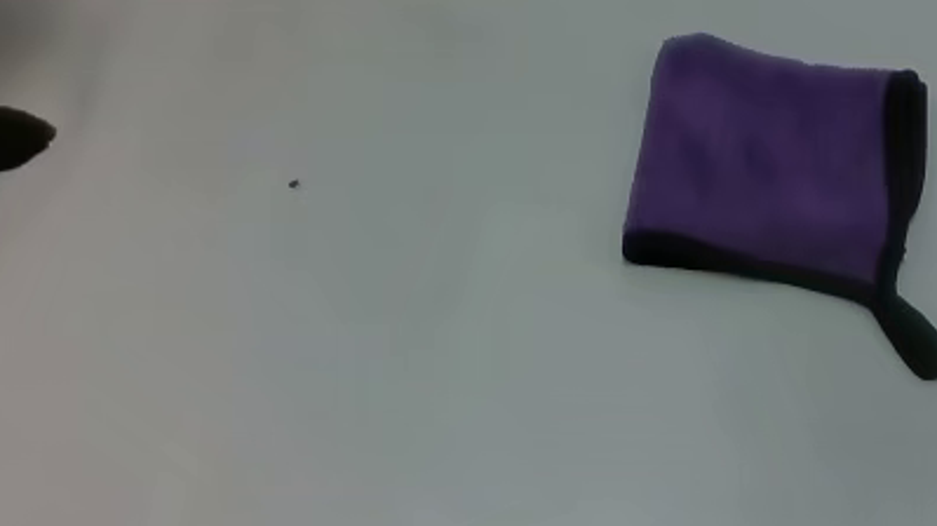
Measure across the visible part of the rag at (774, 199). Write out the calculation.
True size ≈ 11.2 cm
Opposite edges: (635, 174), (910, 224)
Size in the image = sqrt((910 - 635)^2 + (224 - 174)^2) = 280 px
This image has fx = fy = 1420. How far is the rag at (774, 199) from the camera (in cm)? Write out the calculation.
Depth = focal length * true size / size in the image = 1420 * 11.2 / 280 = 56.8 cm
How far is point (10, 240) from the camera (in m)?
0.573
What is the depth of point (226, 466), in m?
0.518
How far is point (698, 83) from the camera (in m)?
0.604
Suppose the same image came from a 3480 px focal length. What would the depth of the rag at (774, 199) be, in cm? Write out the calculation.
Depth = focal length * true size / size in the image = 3480 * 11.2 / 280 = 139.2 cm
